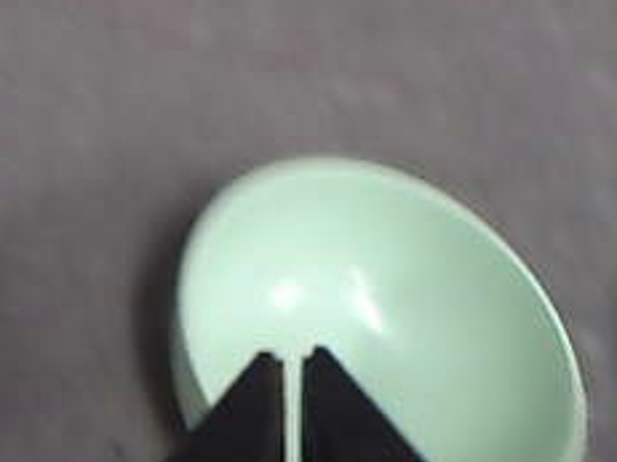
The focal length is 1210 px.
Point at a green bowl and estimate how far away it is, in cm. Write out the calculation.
Pixel: (319, 252)
Edge pixels: (185, 256), (584, 408)
Size in the image = sqrt((584 - 185)^2 + (408 - 256)^2) = 427 px
Real size ≈ 13.9 cm
Depth = focal length * real size / size in the image = 1210 * 13.9 / 427 = 39.4 cm
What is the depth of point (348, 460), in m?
0.096
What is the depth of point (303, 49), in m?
0.531
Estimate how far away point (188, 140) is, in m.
0.468
